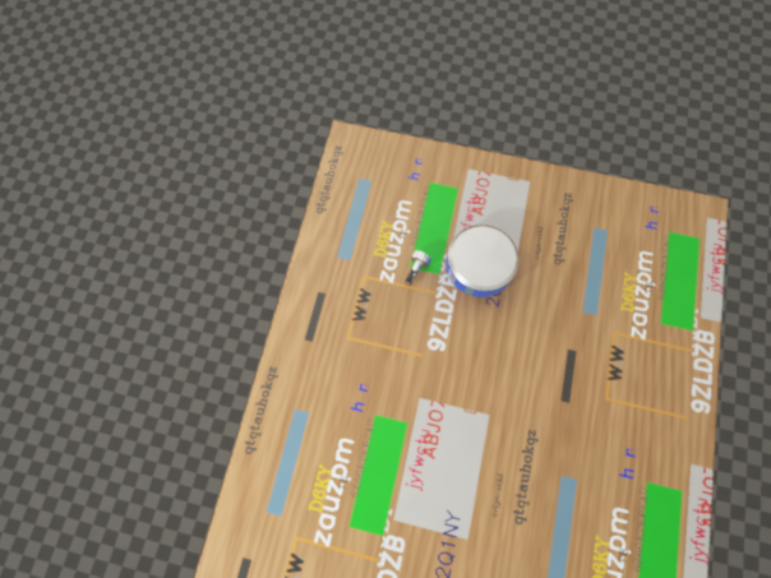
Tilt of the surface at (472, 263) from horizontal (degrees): 0
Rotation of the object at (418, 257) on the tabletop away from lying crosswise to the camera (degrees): 63
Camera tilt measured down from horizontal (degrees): 72
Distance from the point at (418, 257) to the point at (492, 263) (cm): 8.9
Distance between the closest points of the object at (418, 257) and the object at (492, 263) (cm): 1.9
